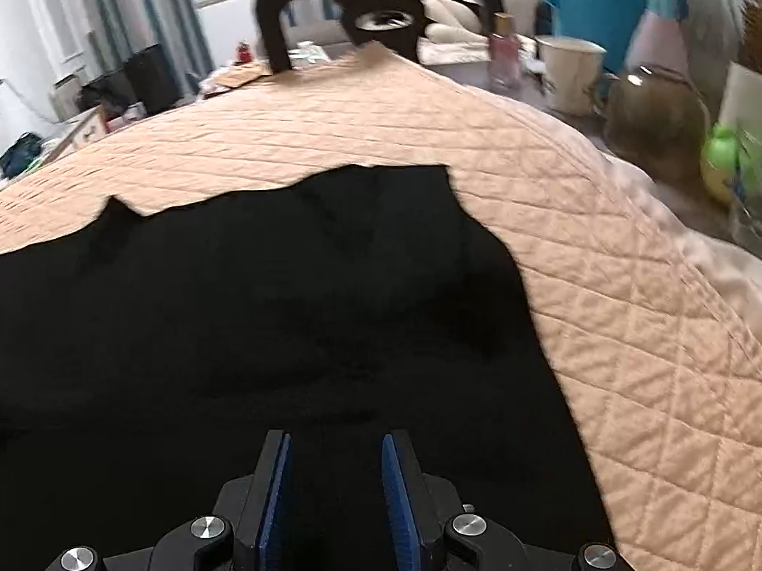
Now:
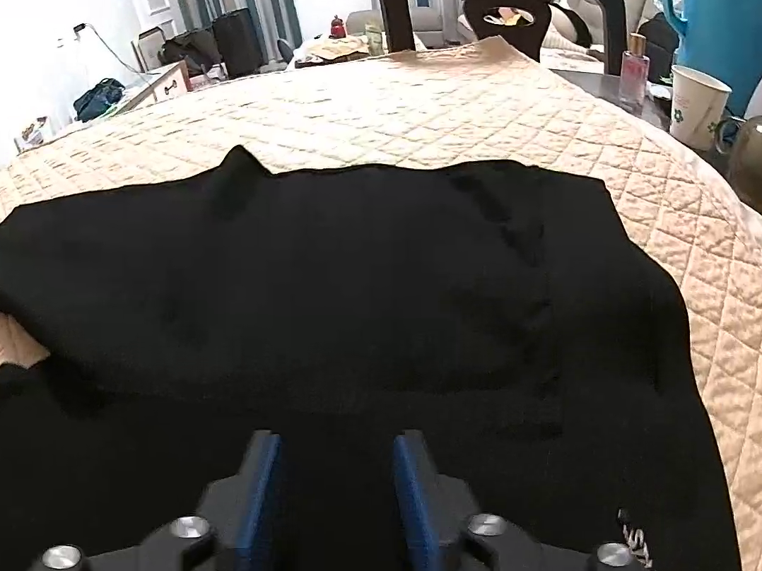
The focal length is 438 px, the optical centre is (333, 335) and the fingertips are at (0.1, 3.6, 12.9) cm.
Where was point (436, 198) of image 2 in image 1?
[287, 213]
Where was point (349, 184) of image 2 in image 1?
[209, 214]
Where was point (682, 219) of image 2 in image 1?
[539, 186]
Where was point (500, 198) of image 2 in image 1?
[343, 202]
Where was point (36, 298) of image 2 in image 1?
out of view
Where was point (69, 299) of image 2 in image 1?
out of view
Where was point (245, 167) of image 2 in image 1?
[119, 215]
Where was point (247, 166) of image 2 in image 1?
[120, 214]
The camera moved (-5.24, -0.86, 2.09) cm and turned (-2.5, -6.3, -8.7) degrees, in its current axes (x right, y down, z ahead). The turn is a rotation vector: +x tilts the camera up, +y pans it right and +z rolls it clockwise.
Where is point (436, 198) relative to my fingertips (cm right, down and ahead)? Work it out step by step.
Same point in image 1: (287, 213)
Lens distortion: too large to triangulate
Estimated depth ~ 24.2 cm
Right of the camera ~ 6.0 cm
Down from the camera ~ -8.0 cm
Offset = (right, down, depth) - fingertips = (6.0, -8.0, 24.2) - (0.1, 3.6, 12.9) = (5.9, -11.6, 11.3) cm
Between the fingers? no
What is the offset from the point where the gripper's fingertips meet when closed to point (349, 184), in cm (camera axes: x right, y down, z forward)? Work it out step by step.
Same point in image 1: (209, 214)
Lens distortion: too large to triangulate
Estimated depth ~ 26.5 cm
Right of the camera ~ 1.0 cm
Down from the camera ~ -9.6 cm
Offset = (right, down, depth) - fingertips = (1.0, -9.6, 26.5) - (0.1, 3.6, 12.9) = (0.9, -13.2, 13.6) cm
Between the fingers? no
